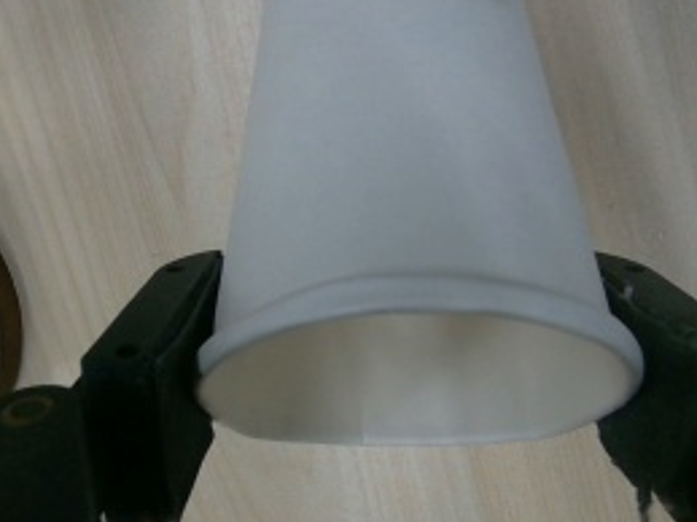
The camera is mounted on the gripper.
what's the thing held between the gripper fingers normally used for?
holding drinks

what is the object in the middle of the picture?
it's a plain white paper cup.

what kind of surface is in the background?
it's a light wood-grain surface.

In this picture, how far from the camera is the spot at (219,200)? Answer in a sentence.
The distance between the camera and the spot at (219,200) comes out to 191 mm.

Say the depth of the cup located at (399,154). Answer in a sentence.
The photo places the cup located at (399,154) at a depth of 64 mm.

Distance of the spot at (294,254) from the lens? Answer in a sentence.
Seen from the camera, the spot at (294,254) lies at a depth of 63 mm.

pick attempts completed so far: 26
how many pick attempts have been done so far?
26 pick attempts

